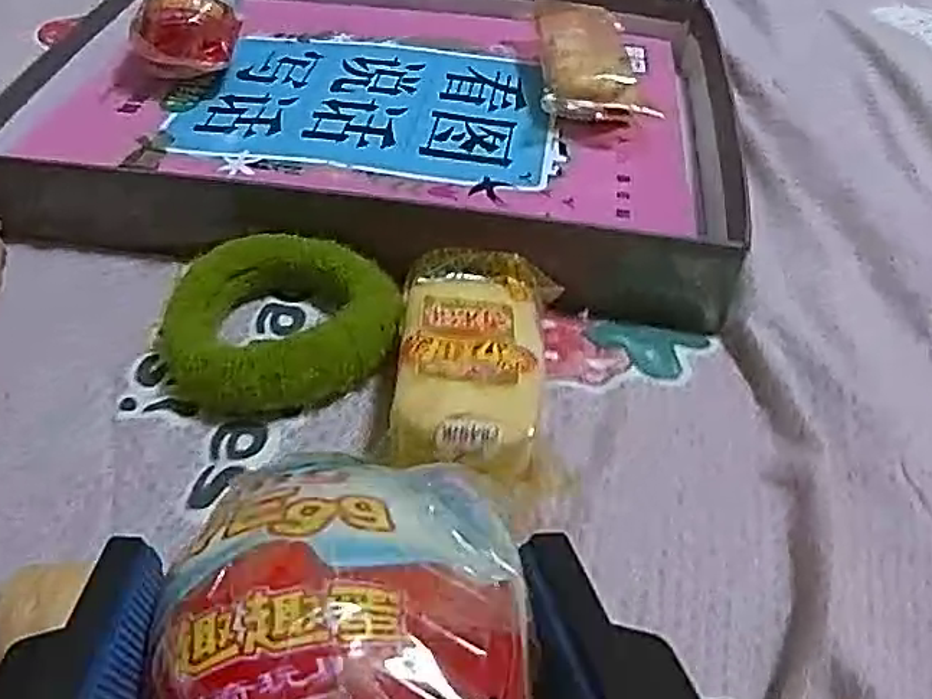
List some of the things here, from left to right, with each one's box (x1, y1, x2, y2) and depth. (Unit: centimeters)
green fuzzy ring: [157, 233, 402, 417]; 24.7 cm
yellow packaged bread: [386, 251, 556, 483]; 22.1 cm
wrapped bread roll: [534, 1, 660, 124]; 35.7 cm

